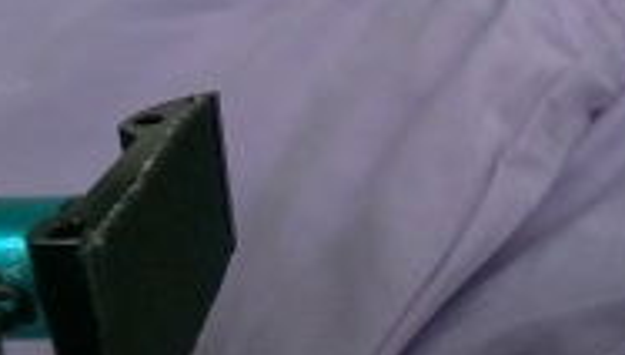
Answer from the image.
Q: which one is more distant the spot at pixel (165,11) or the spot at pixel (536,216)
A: spot at pixel (165,11)
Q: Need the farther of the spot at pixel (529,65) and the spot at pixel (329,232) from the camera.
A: spot at pixel (529,65)
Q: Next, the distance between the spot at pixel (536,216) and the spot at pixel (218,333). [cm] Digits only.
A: 5.9
